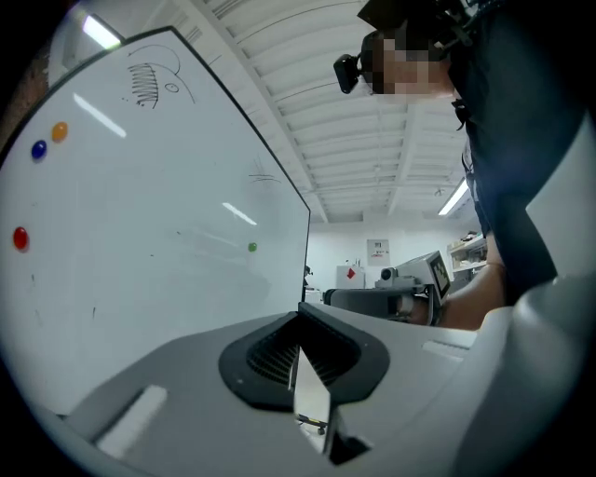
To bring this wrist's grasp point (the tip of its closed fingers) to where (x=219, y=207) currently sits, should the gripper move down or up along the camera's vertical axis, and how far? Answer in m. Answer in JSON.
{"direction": "up", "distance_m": 0.133}

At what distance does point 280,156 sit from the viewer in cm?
198.8

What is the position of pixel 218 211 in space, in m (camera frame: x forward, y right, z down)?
(0.346, -0.216, -0.069)

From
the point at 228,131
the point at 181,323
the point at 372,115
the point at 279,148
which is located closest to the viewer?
the point at 181,323

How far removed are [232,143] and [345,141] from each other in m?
1.827

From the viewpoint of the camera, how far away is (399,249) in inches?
110.39

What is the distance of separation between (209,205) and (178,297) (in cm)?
22.9

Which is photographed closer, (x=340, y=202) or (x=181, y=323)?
(x=181, y=323)

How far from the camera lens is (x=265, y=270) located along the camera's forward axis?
0.549 meters

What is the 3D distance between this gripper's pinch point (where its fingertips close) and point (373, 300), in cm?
7.8

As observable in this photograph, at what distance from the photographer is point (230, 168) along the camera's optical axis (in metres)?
0.376

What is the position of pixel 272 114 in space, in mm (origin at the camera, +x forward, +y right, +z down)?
(1222, -284, -1322)

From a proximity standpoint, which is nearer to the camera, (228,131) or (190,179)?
(190,179)

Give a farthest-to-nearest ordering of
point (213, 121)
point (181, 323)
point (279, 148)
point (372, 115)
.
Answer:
point (279, 148), point (372, 115), point (213, 121), point (181, 323)

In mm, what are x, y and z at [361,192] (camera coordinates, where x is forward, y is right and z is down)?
(2678, 1292, -907)

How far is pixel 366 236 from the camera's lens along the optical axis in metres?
3.124

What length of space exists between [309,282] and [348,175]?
7.928ft

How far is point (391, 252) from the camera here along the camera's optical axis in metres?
2.839

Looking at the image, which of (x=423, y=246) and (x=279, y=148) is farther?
(x=423, y=246)

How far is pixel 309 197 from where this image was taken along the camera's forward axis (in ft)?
9.488

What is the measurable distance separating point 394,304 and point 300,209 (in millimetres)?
817

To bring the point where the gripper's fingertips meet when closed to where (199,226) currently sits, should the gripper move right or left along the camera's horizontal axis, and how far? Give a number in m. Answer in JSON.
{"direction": "left", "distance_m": 0.244}

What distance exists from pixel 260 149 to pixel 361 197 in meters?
2.839

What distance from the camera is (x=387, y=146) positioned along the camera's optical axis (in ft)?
5.211

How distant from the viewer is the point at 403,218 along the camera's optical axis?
2.954 m

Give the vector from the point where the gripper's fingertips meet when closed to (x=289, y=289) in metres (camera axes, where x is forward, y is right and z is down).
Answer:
(0.631, -0.061, 0.236)

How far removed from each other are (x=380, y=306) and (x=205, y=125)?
1.710 ft
